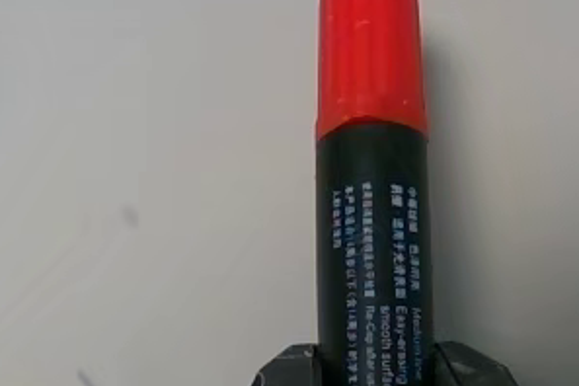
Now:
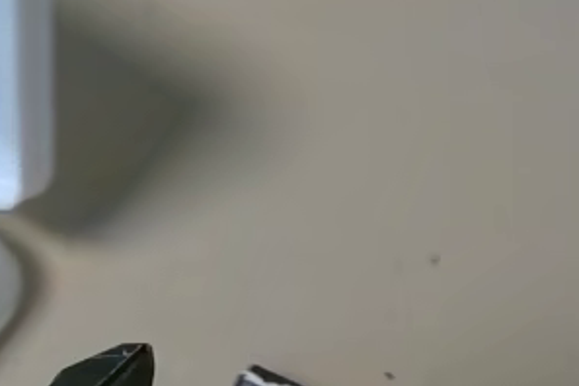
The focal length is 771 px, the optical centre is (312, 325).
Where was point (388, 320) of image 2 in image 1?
[75, 306]
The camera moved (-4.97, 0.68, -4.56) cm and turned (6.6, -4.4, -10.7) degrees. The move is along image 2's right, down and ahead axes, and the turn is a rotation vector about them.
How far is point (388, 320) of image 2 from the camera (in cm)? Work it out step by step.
Match in image 1: (75, 306)
Lens distortion: small
Corrected for the turn = (75, 306) rotated by (-6.6, 4.4, 10.7) degrees = (137, 357)
Disparity in x = 137 − 388 = -251 px
Pixels from centre = 137 − 312 = -175 px
Depth = (focal length × move right − pixels from centre × move ahead) / disparity = (771 × (-4.97) − (-175) × (-4.56)) / (-251) = (-3831.87 − 798) / (-251) = -4629.87 / (-251) = 18.4 cm
